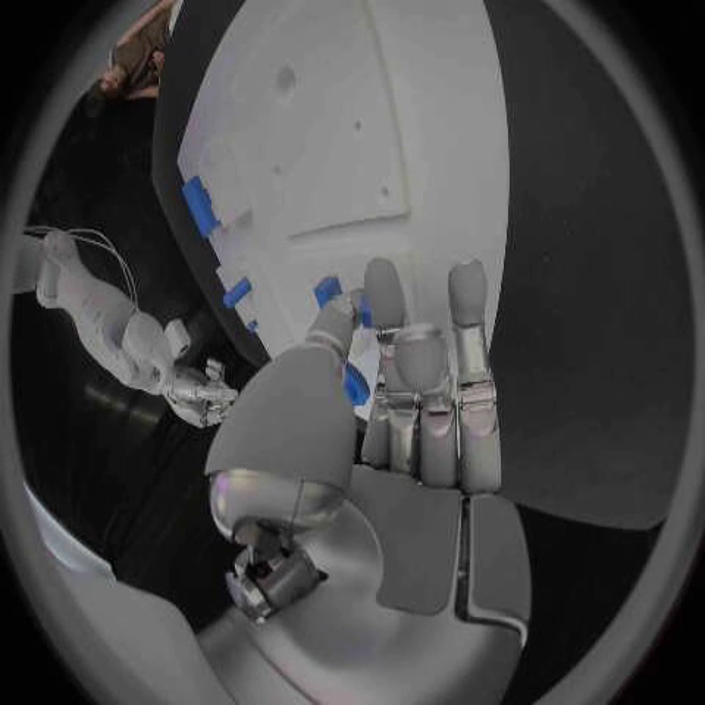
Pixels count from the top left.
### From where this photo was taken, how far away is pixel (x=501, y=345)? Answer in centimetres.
around 11.3 cm

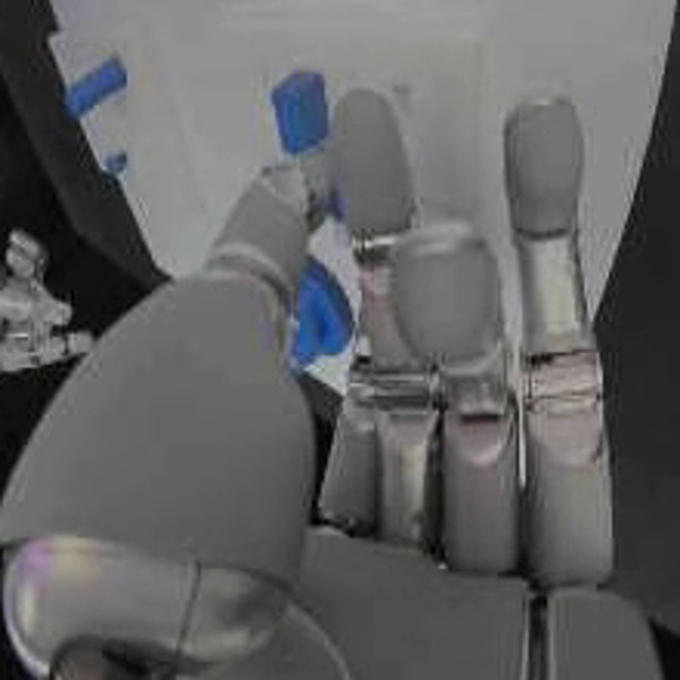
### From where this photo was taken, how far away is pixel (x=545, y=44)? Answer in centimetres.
around 9.9 cm

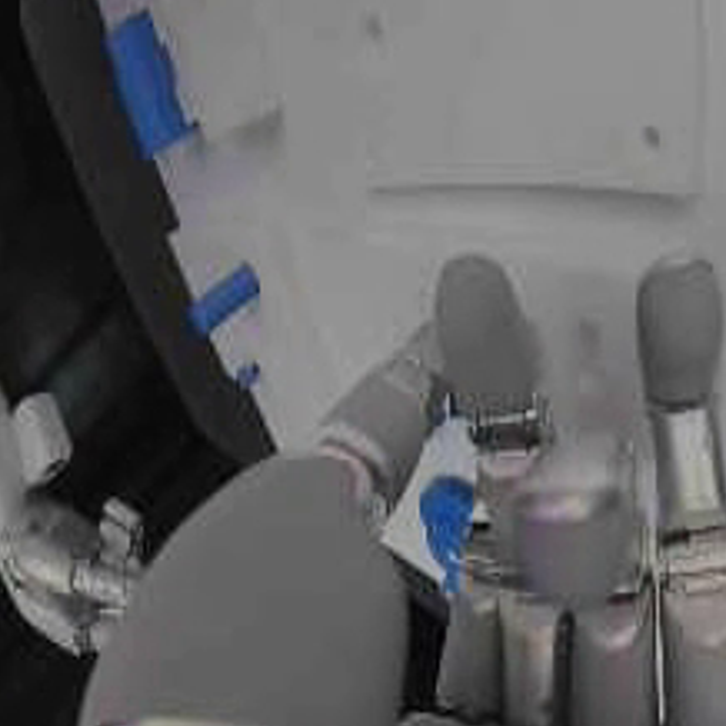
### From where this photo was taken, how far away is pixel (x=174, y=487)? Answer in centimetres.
around 133.9 cm

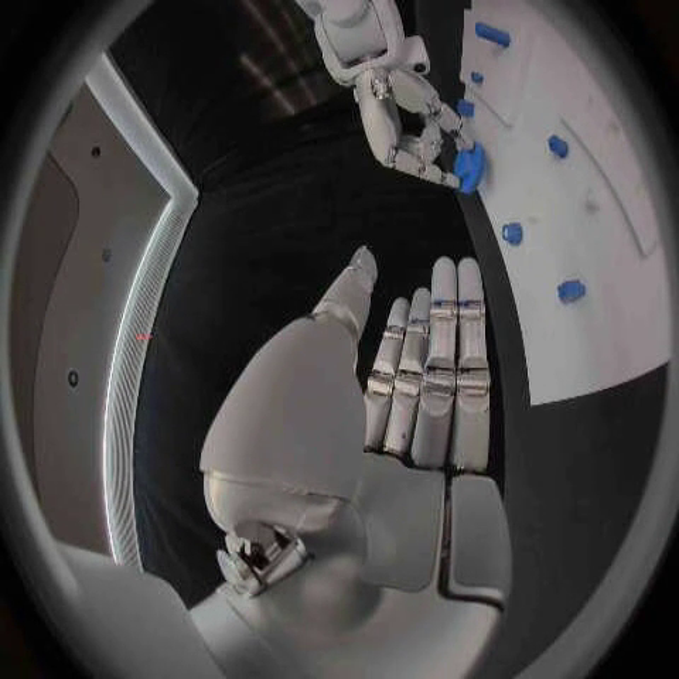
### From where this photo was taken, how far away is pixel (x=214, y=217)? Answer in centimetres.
around 107.1 cm

